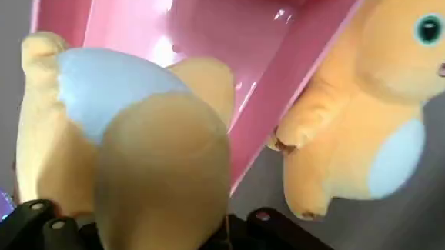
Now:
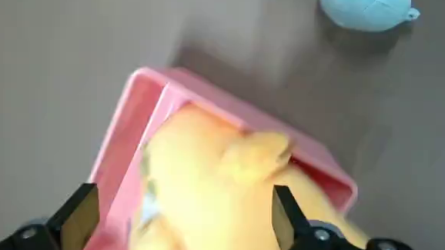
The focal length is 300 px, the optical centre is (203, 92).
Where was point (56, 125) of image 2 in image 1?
out of view
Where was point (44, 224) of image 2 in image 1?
on the gripper
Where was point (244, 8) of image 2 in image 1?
out of view
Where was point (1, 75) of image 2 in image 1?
out of view
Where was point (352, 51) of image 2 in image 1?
out of view
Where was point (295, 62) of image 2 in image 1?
out of view
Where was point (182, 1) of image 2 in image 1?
out of view
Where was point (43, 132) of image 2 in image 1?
out of view
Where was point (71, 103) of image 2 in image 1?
out of view
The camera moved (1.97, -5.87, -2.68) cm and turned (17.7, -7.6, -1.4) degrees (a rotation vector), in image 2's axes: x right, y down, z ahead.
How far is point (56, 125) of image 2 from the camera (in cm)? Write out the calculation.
Same point in image 1: out of view, so can't triangulate
Depth ~ 42.6 cm
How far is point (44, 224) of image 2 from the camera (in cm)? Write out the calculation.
Same point in image 1: it moves with the camera, so can't triangulate
Depth ~ 10.6 cm
